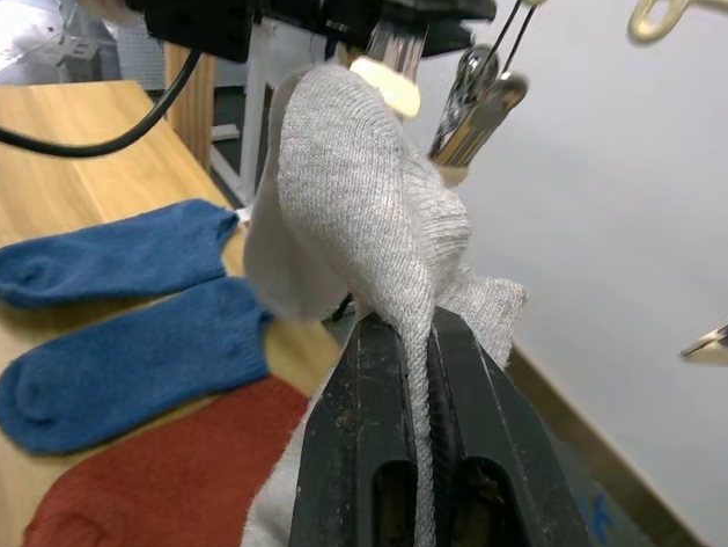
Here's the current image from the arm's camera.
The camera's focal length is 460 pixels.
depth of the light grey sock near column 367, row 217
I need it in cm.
Roughly 8.8cm from the viewpoint.
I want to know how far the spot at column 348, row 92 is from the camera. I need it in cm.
The camera is 10.6cm from the spot at column 348, row 92.
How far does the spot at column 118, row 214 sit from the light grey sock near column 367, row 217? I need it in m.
My estimate is 0.340m.
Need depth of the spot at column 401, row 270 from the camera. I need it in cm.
Estimated at 8.2cm.
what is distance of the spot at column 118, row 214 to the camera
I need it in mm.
It's roughly 362mm from the lens.
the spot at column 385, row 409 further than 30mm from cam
Yep.
